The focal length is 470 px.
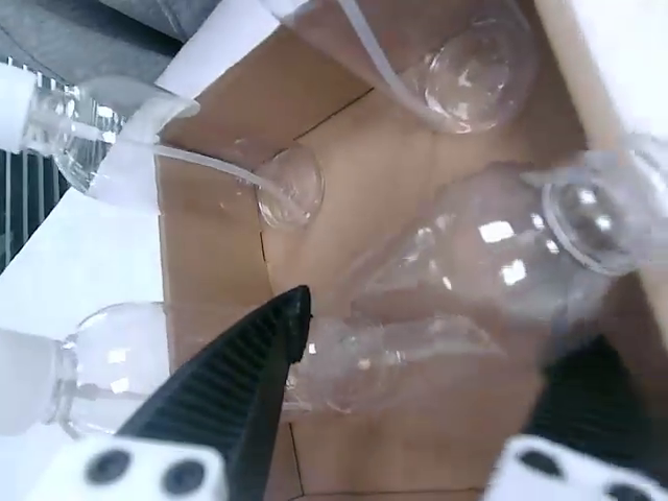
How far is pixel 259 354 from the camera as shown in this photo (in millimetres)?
108

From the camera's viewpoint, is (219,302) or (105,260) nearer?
(219,302)

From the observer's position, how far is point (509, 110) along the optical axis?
0.16 meters

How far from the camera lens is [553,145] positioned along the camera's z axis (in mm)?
153

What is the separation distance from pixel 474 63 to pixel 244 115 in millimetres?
98

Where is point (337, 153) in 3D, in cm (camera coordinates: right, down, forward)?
(-0.3, -4.4, 21.2)

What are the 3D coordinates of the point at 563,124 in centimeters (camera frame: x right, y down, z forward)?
(7.0, -4.1, 15.2)

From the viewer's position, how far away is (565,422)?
3.32 inches

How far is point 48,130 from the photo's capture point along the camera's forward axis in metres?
0.15

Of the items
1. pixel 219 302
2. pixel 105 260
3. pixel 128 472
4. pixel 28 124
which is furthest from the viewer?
pixel 105 260

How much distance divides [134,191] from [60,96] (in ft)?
0.13

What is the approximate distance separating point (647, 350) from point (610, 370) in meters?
0.03

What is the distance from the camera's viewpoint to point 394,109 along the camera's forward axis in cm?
19.6

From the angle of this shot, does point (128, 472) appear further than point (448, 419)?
No

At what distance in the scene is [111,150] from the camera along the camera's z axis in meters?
0.16

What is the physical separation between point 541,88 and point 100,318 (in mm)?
157

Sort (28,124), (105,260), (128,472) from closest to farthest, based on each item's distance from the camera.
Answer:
(128,472)
(28,124)
(105,260)

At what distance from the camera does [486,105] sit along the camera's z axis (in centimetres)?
16.8

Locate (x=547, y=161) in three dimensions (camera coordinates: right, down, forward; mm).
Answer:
(66, -29, 154)

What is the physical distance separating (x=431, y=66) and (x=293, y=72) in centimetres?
5.4

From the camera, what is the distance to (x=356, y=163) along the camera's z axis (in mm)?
205
